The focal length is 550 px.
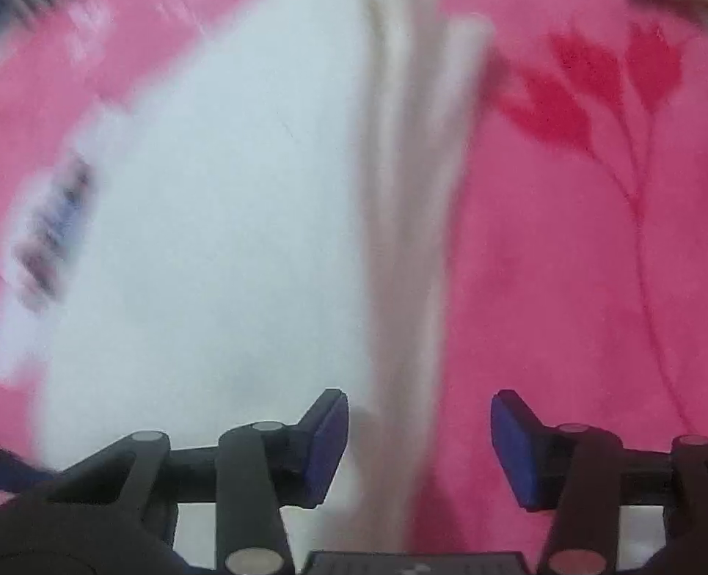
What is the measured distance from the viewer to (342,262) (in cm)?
19.5

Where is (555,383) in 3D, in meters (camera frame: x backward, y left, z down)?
(-0.206, -0.080, 0.039)

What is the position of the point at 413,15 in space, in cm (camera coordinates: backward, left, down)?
(-23.2, -2.5, -12.7)

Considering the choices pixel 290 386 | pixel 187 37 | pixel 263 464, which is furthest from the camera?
pixel 187 37

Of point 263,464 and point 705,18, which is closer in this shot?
point 263,464

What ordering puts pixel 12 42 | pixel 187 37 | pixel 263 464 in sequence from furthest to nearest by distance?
pixel 12 42 > pixel 187 37 > pixel 263 464

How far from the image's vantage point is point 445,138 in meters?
0.248

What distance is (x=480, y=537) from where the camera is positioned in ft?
0.626

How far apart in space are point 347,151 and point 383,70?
0.045 m

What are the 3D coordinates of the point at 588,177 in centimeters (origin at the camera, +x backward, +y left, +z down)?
(-23.9, -11.0, -5.2)

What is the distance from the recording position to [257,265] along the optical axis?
209 millimetres

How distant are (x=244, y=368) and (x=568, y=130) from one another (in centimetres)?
19.3

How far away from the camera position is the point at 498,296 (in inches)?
9.08

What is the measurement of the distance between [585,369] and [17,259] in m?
0.418

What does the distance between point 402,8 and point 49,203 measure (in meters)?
0.330

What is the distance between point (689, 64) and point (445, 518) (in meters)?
0.267

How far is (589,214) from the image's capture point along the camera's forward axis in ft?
0.757

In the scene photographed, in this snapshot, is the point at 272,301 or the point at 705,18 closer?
the point at 272,301

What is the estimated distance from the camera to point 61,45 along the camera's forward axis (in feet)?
1.769

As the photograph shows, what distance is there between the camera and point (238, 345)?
20.4 cm

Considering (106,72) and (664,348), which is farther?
(106,72)

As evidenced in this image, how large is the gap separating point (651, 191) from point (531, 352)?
96mm

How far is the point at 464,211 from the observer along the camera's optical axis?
10.04 inches
